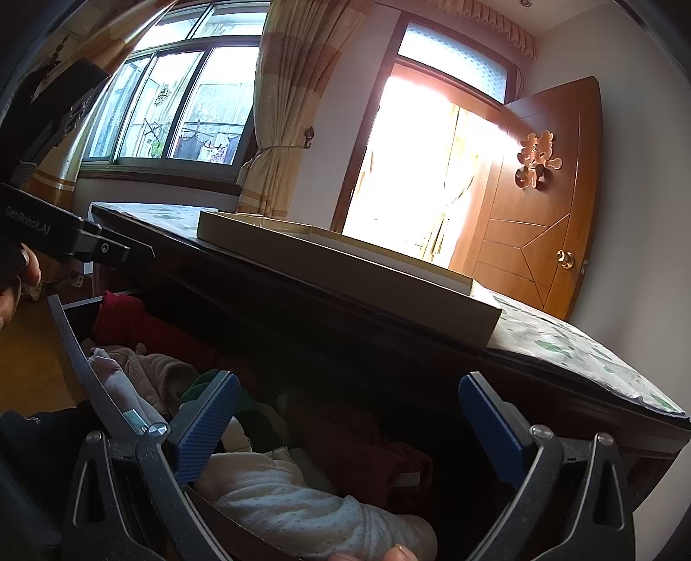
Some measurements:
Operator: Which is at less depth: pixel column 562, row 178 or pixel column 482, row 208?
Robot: Pixel column 562, row 178
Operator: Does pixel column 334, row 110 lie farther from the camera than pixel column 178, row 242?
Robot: Yep
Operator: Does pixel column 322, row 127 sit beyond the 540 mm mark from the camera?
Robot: Yep
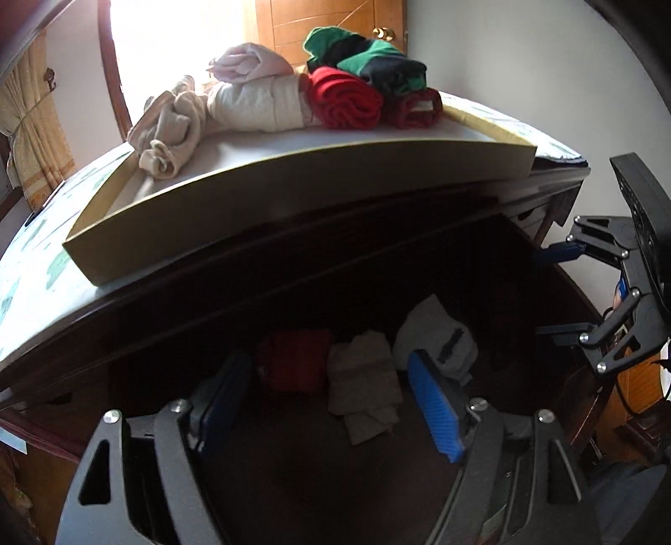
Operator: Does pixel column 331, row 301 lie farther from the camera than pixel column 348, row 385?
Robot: Yep
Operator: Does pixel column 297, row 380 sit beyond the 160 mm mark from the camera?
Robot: Yep
